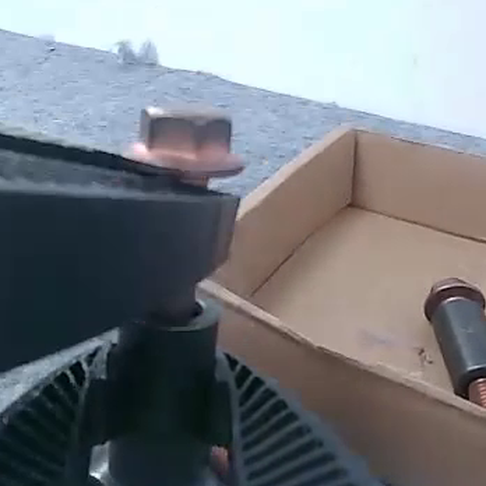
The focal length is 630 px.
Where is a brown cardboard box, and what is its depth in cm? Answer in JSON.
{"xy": [344, 242], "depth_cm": 33.0}
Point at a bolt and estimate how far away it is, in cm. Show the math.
Location: (185, 140)
Edge pixels: (134, 144), (229, 147)
Span in the image = √((229 - 134)² + (147 - 144)²) = 95 px
True span ≈ 1.8 cm
Distance = focal length × true span / span in the image = 630 × 1.8 / 95 = 11.9 cm
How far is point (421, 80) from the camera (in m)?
0.486
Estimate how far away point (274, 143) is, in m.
0.457
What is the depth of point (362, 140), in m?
0.346
